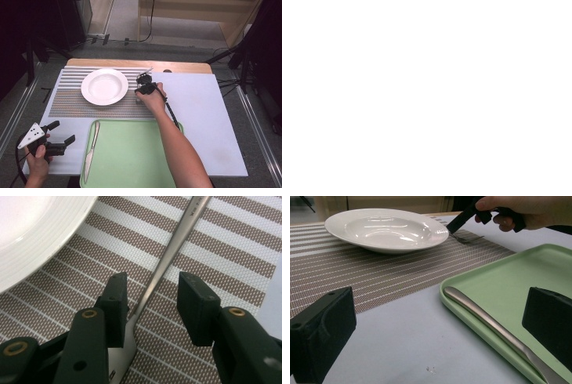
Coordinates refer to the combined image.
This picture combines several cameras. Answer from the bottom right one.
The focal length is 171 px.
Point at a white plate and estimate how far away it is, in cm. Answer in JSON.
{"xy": [384, 229], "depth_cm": 35.2}
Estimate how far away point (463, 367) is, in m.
0.145
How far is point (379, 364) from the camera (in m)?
0.138
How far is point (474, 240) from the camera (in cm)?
39.3
